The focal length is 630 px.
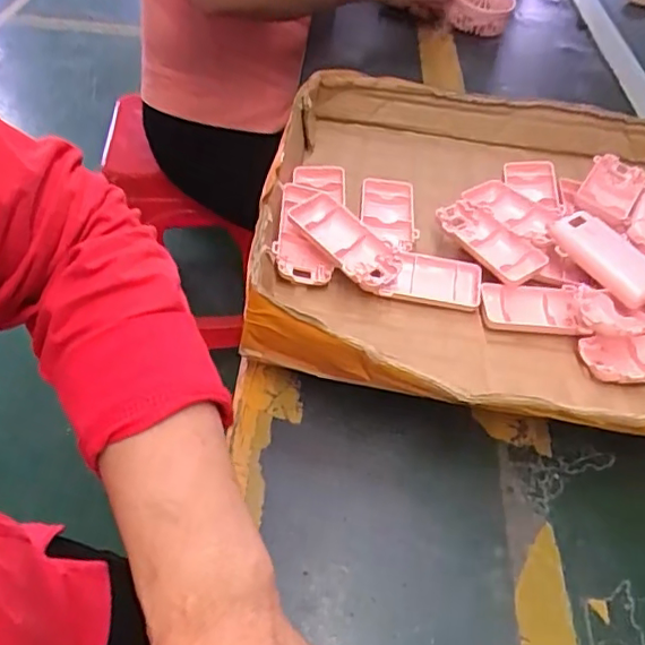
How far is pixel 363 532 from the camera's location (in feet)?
1.197

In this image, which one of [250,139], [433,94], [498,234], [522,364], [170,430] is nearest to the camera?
[170,430]

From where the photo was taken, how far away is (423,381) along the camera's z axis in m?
0.369

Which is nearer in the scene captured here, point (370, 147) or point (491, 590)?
point (491, 590)

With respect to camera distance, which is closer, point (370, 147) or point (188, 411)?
point (188, 411)

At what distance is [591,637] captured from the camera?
33.2 cm

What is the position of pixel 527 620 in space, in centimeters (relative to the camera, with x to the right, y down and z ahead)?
(11.0, 15.9, 33.5)

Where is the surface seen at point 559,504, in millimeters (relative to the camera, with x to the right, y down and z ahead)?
(146, 112, 385)

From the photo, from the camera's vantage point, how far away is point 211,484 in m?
0.271

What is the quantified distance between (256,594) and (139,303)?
137 mm

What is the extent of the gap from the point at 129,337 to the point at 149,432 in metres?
0.045

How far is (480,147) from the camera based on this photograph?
0.629 metres

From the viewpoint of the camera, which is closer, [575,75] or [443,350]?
[443,350]

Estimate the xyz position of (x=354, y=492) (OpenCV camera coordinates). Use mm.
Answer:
(20, 103, 382)

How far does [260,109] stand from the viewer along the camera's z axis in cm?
86.1

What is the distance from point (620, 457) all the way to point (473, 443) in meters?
0.096

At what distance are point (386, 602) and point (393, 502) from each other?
0.193 ft

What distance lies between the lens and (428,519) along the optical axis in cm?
37.3

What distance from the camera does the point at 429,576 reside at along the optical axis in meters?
0.348

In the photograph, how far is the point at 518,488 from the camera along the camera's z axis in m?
0.391

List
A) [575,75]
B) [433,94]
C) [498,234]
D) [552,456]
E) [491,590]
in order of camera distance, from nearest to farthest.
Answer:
[491,590] < [552,456] < [498,234] < [433,94] < [575,75]

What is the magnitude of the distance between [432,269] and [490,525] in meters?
0.210

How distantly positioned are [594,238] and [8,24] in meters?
2.306
